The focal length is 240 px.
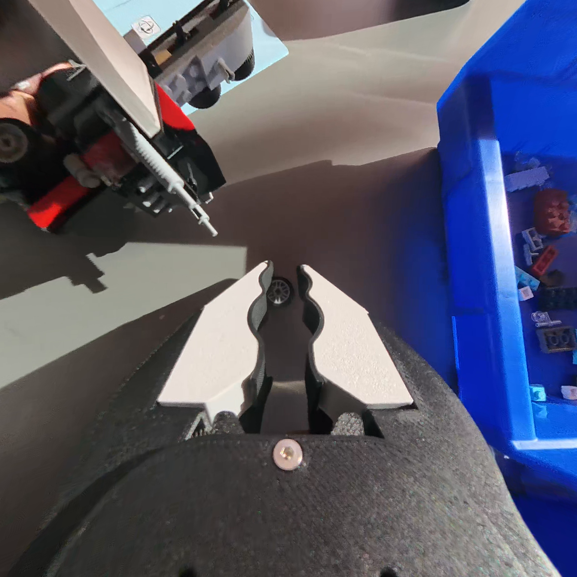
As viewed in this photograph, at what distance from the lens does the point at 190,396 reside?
0.065 metres

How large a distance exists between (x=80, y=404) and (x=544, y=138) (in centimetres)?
35.7

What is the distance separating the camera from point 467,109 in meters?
0.136

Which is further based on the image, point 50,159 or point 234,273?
point 234,273

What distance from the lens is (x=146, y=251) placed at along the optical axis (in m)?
0.156

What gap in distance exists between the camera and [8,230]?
0.491 feet

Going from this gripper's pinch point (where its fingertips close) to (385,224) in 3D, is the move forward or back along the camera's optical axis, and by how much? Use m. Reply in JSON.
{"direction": "forward", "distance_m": 0.022}

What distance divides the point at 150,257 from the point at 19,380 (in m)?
0.100

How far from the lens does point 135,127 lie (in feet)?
0.298

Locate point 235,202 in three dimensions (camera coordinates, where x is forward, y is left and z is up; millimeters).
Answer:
(167, 36, 59)

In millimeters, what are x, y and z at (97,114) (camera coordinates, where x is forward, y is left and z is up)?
(95, 75, 68)

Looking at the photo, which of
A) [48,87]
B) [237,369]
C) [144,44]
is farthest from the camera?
[144,44]

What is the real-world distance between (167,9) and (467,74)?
213mm

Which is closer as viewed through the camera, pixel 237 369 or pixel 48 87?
pixel 237 369

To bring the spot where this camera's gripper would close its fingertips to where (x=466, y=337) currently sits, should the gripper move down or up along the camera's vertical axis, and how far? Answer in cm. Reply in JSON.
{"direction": "down", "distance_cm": 4.2}

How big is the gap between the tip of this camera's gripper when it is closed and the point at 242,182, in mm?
69

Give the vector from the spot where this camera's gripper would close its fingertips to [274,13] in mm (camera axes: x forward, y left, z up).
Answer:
(36, 9, 200)

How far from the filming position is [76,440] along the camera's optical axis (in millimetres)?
139

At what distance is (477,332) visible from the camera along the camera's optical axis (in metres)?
0.127

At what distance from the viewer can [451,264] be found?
147 millimetres

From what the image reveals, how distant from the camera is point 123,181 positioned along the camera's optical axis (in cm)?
9.7

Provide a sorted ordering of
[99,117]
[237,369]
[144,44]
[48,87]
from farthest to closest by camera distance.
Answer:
[144,44]
[48,87]
[99,117]
[237,369]

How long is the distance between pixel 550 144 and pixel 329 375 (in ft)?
0.834

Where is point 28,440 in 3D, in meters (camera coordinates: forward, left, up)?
(0.136, 0.146, -0.085)

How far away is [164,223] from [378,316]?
0.157 meters

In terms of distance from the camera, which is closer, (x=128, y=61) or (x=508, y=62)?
(x=128, y=61)

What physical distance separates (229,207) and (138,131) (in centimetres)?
7.6
